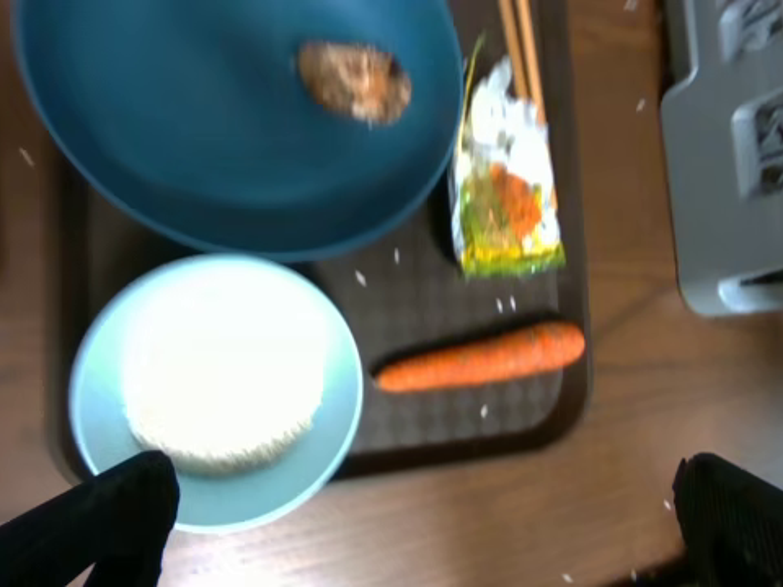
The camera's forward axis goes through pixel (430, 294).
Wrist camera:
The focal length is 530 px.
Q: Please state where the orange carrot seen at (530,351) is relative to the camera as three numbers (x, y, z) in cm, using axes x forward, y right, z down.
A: (31.5, 5.8, 3.3)
